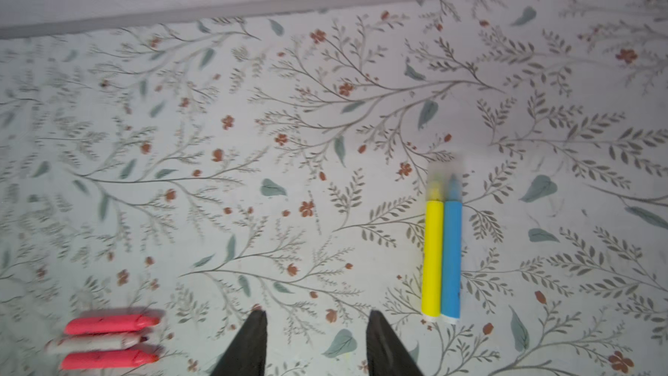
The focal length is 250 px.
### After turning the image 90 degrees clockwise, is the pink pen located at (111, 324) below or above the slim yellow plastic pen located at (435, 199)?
Above

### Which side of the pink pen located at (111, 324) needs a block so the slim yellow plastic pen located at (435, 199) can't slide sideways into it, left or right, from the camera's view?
Right

